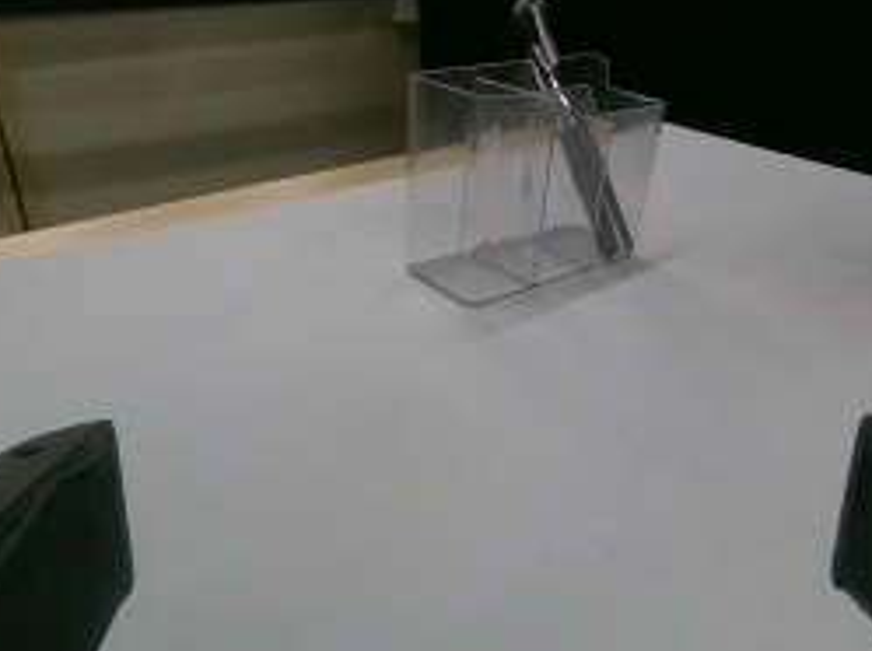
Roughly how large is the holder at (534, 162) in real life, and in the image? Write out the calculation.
True size ≈ 11.6 cm
Edge pixels: (535, 71), (535, 285)
Apparent size = 285 - 71 = 214 px
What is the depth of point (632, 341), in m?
0.355
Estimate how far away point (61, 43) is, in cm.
132.6
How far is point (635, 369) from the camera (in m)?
0.333
